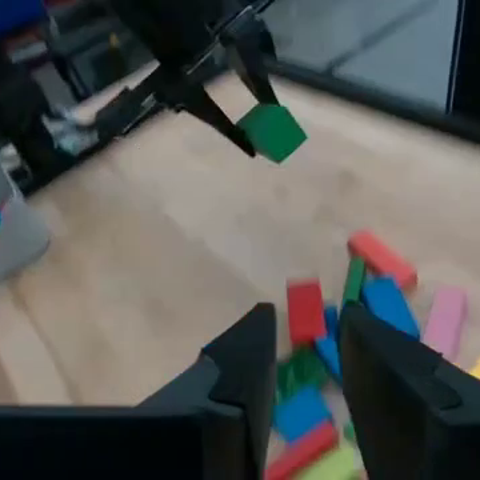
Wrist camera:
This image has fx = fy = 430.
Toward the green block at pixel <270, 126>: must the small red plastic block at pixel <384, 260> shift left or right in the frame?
left

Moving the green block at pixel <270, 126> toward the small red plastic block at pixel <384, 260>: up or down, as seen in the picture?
down

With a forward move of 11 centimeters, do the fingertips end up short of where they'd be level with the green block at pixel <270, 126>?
yes

